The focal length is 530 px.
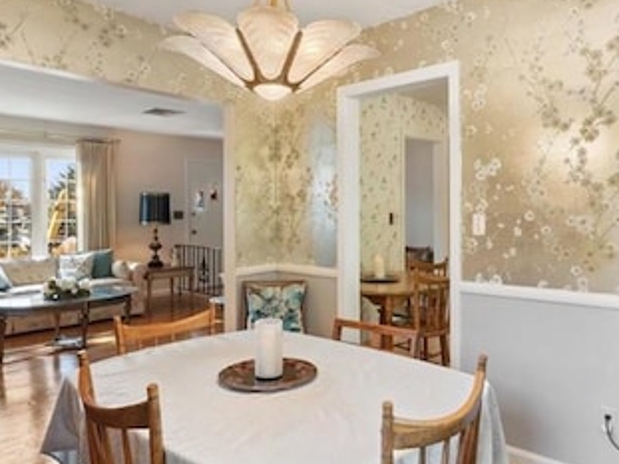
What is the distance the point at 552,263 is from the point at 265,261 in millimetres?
2056

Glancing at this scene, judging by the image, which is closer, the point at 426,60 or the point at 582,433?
the point at 582,433

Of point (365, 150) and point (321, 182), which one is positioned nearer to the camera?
point (321, 182)

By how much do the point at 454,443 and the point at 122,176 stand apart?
7222mm

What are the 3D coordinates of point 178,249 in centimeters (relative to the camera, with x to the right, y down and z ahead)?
(-195, 27, 840)

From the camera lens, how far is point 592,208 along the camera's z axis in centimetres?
236

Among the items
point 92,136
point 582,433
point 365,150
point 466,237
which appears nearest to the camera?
point 582,433

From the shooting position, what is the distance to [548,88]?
8.18 ft

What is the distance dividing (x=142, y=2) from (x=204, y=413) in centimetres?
243

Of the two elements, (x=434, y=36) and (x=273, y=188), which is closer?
(x=434, y=36)

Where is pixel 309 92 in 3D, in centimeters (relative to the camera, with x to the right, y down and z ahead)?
(2, -96, 369)

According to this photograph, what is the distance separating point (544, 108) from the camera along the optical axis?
98.8 inches

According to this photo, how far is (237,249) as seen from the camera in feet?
12.3

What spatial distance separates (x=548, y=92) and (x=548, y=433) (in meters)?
1.67

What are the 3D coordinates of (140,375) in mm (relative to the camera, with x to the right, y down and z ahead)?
(-561, 484, 1887)

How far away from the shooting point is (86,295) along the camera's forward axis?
5.30 meters

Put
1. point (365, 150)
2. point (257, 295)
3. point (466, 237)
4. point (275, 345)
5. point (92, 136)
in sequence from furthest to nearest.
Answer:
point (92, 136)
point (365, 150)
point (257, 295)
point (466, 237)
point (275, 345)

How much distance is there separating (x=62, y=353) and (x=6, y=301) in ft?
2.18

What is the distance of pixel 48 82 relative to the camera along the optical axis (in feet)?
16.8

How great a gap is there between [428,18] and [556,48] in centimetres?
81

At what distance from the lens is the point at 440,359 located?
436 cm

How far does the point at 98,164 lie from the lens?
7464 mm

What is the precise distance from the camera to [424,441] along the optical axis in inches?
45.0
